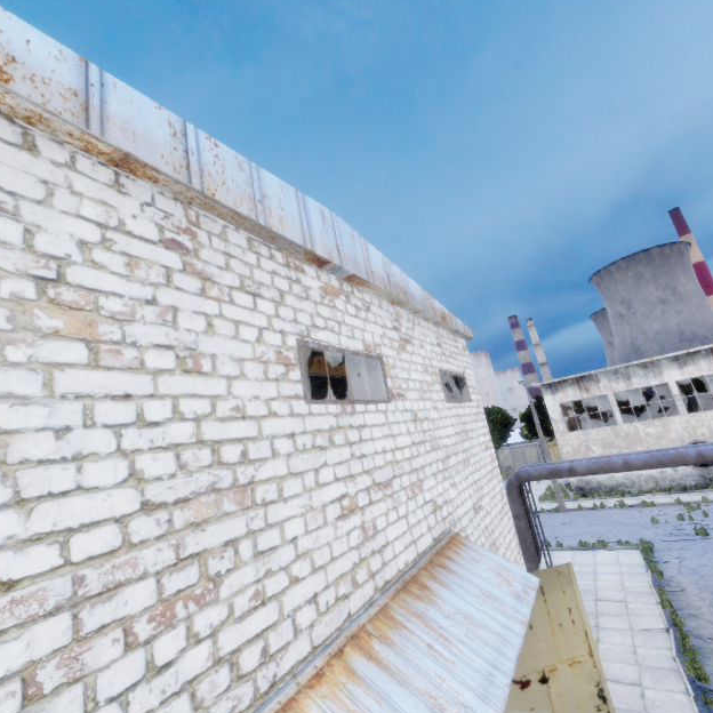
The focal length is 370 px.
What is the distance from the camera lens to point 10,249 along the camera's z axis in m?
2.92

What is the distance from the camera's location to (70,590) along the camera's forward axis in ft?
8.75

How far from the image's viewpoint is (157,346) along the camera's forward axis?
3.74 metres

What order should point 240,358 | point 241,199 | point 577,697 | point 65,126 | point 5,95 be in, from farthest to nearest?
point 577,697 > point 241,199 > point 240,358 > point 65,126 > point 5,95

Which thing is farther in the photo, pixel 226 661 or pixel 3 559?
pixel 226 661

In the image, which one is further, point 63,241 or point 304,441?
point 304,441

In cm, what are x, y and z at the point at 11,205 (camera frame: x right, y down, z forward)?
(-287, -126, 301)

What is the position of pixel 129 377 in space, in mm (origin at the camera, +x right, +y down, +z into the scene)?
(-2136, 197, 3427)

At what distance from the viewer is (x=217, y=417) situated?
411 centimetres

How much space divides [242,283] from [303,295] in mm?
1334

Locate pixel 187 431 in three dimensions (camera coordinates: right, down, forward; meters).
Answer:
(-1.74, 0.77, 3.77)

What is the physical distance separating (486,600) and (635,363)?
31327 mm

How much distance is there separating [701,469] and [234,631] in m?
35.3

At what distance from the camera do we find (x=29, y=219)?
3.08 m

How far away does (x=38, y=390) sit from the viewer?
2823 mm

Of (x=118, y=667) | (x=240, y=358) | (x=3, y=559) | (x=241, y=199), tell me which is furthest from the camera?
(x=241, y=199)

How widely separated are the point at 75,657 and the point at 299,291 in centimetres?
490

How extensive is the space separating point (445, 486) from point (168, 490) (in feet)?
23.3

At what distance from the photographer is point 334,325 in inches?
267

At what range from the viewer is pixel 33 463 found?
8.81 feet

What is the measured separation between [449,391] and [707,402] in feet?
144

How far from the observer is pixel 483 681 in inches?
184

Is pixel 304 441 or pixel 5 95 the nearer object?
pixel 5 95
